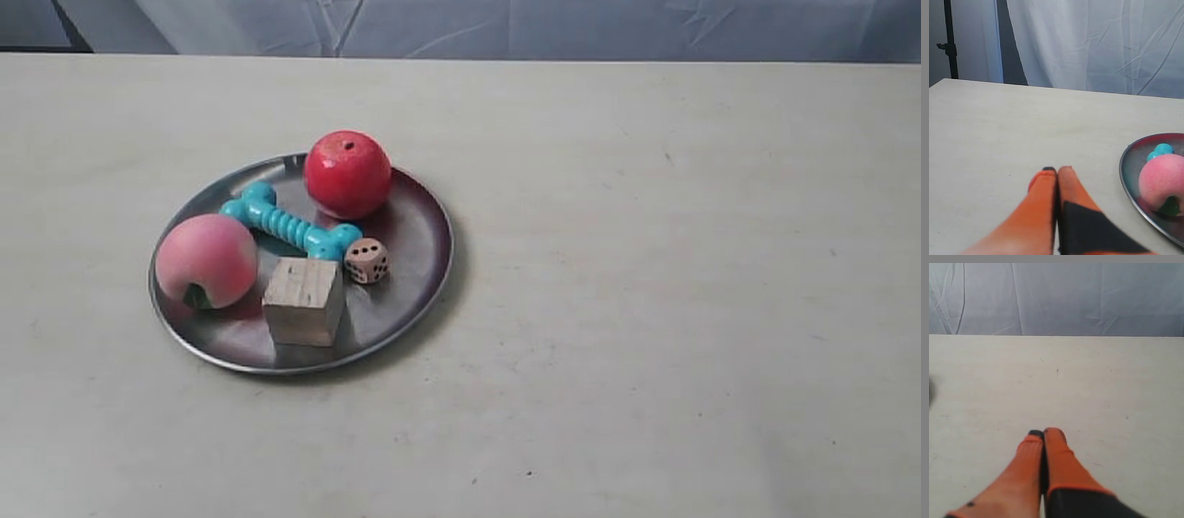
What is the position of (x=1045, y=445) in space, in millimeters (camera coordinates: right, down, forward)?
(-4, 21, 101)

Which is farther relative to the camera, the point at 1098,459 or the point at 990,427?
the point at 990,427

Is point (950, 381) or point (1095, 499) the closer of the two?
point (1095, 499)

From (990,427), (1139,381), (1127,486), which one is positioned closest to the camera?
(1127,486)

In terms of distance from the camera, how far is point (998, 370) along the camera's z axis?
21.44 inches

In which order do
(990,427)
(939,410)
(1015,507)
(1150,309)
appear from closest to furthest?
(1015,507), (990,427), (939,410), (1150,309)

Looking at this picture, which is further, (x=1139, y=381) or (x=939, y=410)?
(x=1139, y=381)

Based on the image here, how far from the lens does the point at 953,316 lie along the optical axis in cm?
85.3

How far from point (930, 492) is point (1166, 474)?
281mm

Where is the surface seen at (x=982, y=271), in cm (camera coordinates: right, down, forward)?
(-21.7, -35.2, 75.5)

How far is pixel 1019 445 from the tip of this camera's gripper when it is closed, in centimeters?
24.5

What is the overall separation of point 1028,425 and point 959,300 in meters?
0.602

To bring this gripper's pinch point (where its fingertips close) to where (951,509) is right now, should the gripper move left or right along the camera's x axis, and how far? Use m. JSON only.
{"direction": "left", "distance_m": 0.112}

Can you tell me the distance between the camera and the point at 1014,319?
81.7cm

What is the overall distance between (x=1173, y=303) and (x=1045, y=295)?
350 mm

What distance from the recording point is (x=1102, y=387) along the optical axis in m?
0.476

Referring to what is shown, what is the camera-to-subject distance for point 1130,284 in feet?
2.291

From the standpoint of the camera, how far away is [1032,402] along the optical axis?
449mm

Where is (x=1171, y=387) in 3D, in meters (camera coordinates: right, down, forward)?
(0.200, -0.006, 0.467)

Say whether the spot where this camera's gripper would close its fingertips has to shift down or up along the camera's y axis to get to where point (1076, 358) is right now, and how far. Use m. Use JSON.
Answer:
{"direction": "up", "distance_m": 0.096}

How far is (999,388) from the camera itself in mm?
489

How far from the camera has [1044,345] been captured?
63.3 cm

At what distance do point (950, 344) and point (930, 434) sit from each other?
33.7cm

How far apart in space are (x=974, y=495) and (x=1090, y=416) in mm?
199

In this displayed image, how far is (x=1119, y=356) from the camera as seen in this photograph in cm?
56.9

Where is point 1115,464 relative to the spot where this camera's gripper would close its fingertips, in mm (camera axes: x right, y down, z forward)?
(79, 65, 215)

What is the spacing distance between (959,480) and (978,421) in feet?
0.352
